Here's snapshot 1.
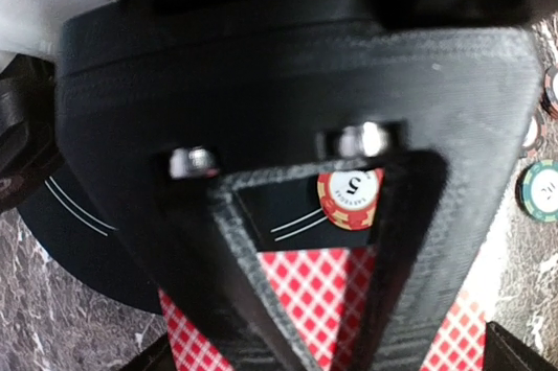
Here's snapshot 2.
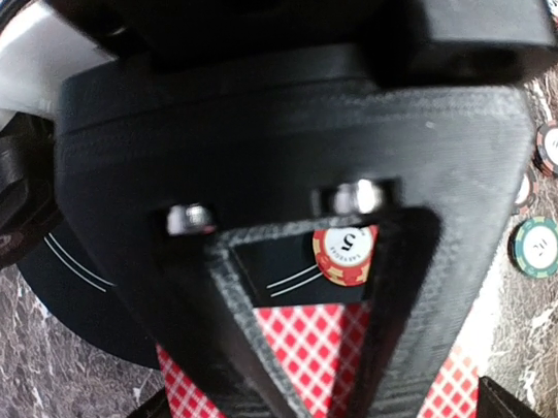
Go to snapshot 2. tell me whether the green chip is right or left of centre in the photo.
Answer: right
